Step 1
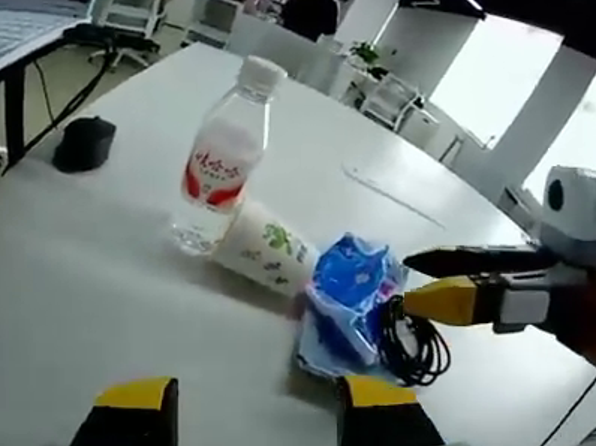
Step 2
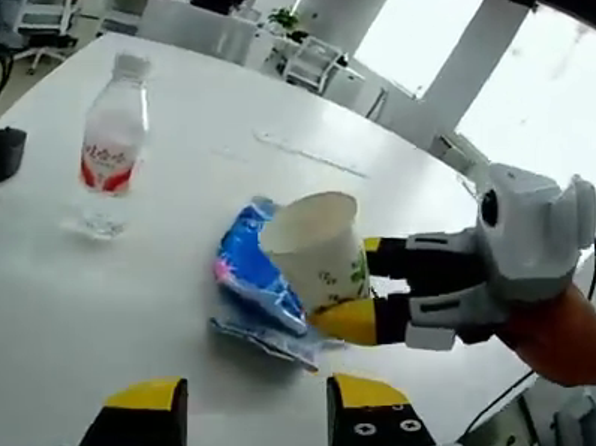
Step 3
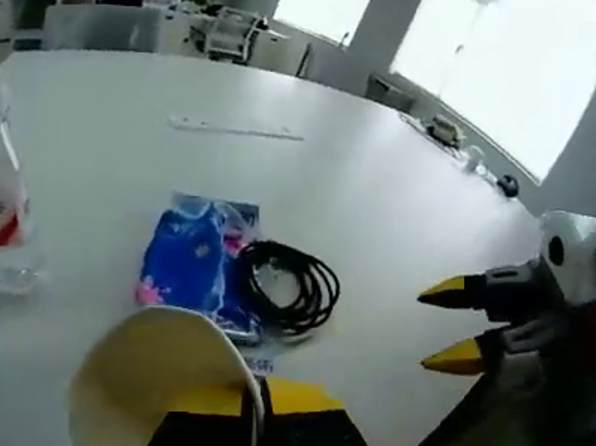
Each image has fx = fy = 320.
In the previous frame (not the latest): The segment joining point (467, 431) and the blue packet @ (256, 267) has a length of 34.7 centimeters.
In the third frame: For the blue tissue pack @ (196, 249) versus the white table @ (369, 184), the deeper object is the white table.
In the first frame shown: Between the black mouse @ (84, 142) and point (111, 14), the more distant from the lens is point (111, 14).
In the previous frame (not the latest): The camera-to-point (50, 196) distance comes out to 25.4 centimeters.
